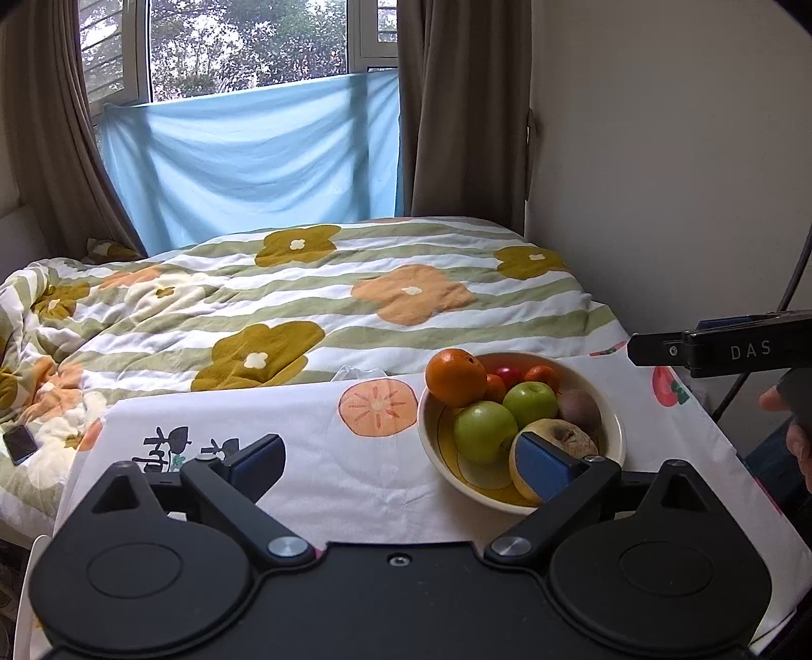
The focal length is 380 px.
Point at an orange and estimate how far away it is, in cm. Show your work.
Pixel: (455, 374)
Edge pixels: (425, 377), (486, 377)
Size in pixels = 486 - 425 = 61 px
True size ≈ 5.6 cm
Depth = focal length · true size / size in pixels = 380 · 5.6 / 61 = 34.9 cm
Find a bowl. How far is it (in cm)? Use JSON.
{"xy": [480, 477], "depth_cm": 31.4}
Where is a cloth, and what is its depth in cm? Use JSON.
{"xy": [201, 168], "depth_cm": 129.9}
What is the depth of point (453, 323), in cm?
84.6
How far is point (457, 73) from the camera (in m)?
1.112
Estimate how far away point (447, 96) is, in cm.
117.5
